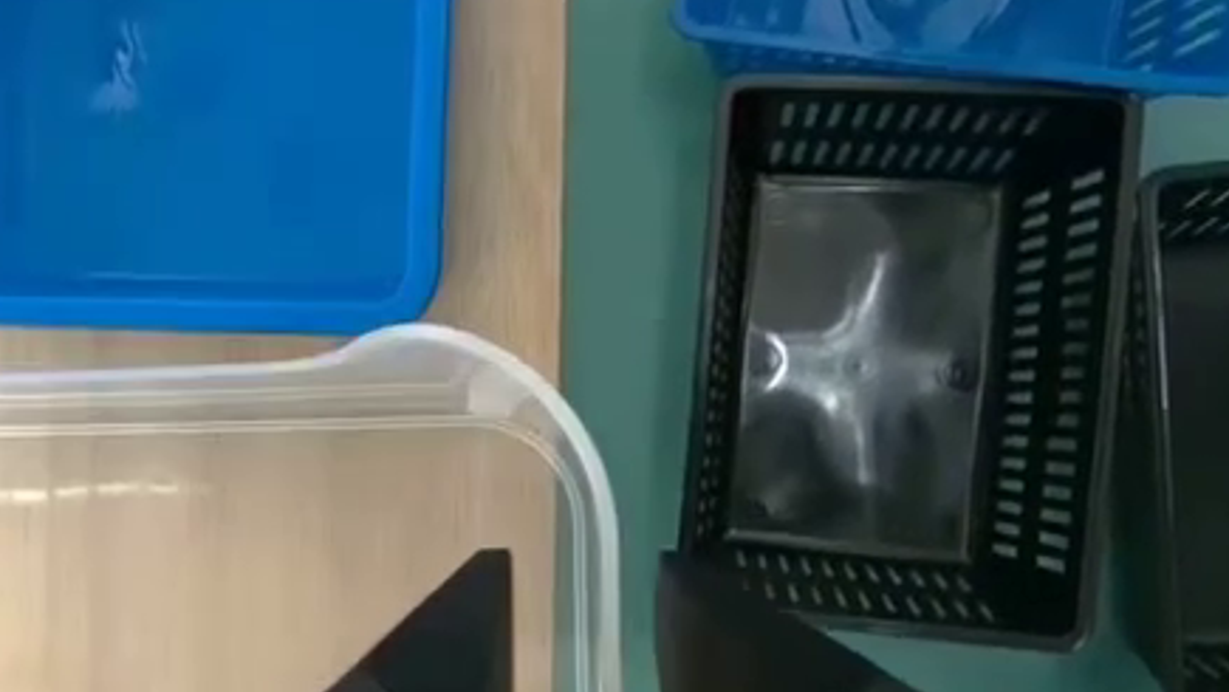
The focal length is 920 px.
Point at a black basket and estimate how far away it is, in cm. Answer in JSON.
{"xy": [1024, 142], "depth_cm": 27.4}
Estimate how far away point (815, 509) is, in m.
0.31
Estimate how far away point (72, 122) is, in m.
0.26
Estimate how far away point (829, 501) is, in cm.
31.2
